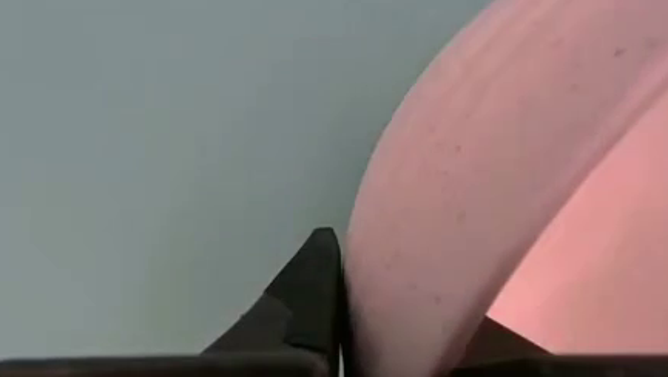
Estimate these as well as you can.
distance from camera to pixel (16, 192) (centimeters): 19.0
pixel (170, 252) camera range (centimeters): 19.4
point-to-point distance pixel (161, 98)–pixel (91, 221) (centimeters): 5.6
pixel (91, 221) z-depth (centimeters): 19.2
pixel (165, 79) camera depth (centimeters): 19.5
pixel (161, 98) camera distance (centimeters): 19.4
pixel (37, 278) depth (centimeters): 19.1
